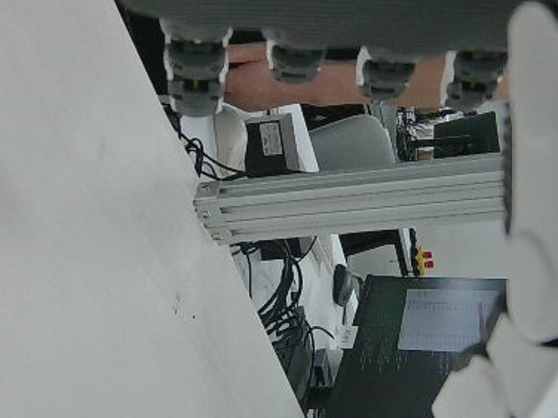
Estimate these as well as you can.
Input: Which of these is closer to the viewer: the surface at (x=184, y=101) or the surface at (x=31, y=48)?
Output: surface at (x=184, y=101)
Input: What is the depth value of the surface at (x=98, y=237)? Use m. Roughly is fine.
Output: 0.53
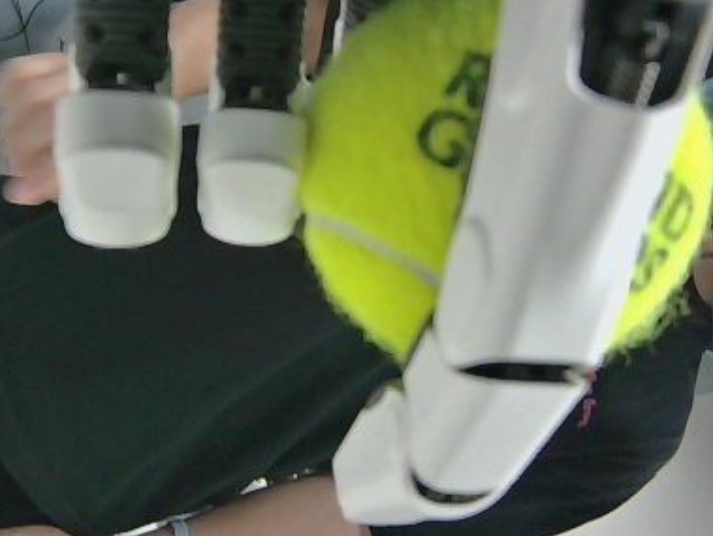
Input: Which of these is closer to the viewer: the surface at (x=360, y=514) or the surface at (x=538, y=518)?
Output: surface at (x=360, y=514)
Input: What is the depth value of the surface at (x=38, y=299)? Use m. Roughly is fine.
Output: 0.76
